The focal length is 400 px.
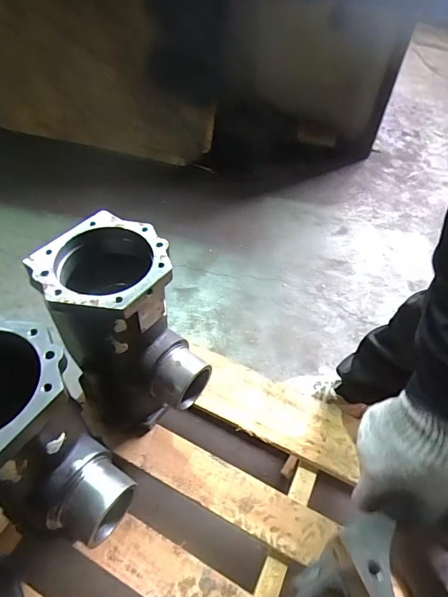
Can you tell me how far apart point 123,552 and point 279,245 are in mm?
1054

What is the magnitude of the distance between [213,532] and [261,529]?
0.512ft

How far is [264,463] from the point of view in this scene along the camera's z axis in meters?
0.957

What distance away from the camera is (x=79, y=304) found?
54.2 centimetres

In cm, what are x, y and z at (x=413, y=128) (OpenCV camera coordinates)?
(92.4, -82.8, 195.8)

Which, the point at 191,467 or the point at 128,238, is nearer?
the point at 128,238

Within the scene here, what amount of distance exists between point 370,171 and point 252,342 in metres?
1.051

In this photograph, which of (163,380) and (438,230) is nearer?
(163,380)

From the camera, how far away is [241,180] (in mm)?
1758

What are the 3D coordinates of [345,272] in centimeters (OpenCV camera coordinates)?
(41.0, -8.7, 135.6)

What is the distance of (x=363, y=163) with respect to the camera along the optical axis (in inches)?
70.96

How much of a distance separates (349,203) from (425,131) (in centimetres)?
71.4

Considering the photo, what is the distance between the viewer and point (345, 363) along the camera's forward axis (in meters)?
0.917

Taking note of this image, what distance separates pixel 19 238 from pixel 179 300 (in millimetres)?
661

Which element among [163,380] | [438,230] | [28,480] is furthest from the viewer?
[438,230]

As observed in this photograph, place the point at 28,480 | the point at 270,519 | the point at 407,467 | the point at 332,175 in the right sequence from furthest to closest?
the point at 332,175 → the point at 270,519 → the point at 28,480 → the point at 407,467

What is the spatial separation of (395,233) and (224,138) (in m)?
0.819

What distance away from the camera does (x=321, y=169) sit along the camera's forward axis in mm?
1799

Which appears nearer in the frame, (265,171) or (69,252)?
(69,252)

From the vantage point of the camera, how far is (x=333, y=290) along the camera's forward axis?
130.2cm

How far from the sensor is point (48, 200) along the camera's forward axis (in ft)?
6.900

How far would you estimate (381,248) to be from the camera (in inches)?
56.50

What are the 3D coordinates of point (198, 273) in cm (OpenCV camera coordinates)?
(-8.5, -8.5, 136.0)
